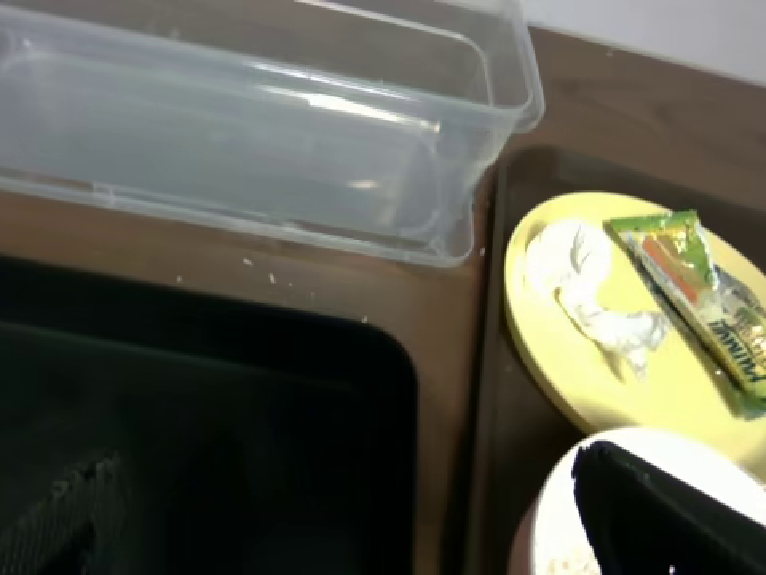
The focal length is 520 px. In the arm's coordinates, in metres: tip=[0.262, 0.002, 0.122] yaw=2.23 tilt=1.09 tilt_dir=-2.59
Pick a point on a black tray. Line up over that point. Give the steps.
Black tray: at (16, 364)
Going straight down, the gripper lands at: (275, 568)
Offset right in the image ≈ -0.118 m
Offset up in the image ≈ 0.073 m
Image right, in the arm's axes = (cos(yaw), sin(yaw)) = (cos(2.23), sin(2.23)) = (-0.612, 0.790)
Image up, in the arm's axes = (-sin(yaw), cos(yaw)) = (-0.790, -0.612)
Move = offset right × image right + offset up × image up = -0.118 × (-0.612, 0.790) + 0.073 × (-0.790, -0.612) = (0.015, -0.138) m
New position = tip + move = (0.262, 0.002) + (0.015, -0.138) = (0.277, -0.136) m
Distance to move = √(0.015² + (-0.138)²) = 0.139 m
Lined up before the move (within 0.02 m)? 0.139 ≥ 0.02, so no
